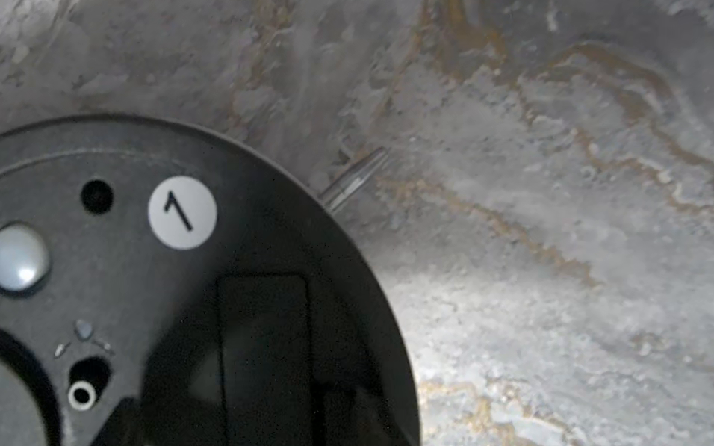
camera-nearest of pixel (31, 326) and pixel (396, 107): pixel (31, 326)
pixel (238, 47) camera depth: 130 millimetres
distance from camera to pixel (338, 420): 101 millimetres
